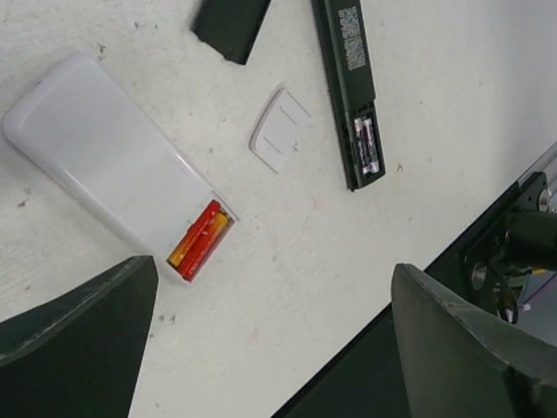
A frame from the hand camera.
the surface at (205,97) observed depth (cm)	30.5
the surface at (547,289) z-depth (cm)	68.4
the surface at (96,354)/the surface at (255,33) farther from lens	surface at (255,33)
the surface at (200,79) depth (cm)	30.1
